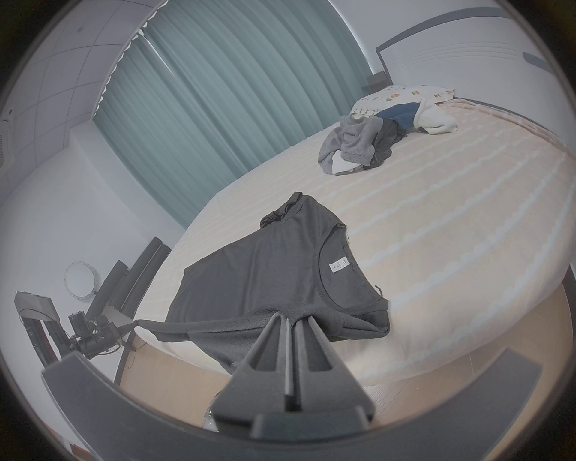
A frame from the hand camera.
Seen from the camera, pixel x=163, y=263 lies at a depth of 88.7 centimetres.
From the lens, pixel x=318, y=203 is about 39.5 centimetres away.
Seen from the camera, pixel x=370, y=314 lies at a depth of 16.8 centimetres.
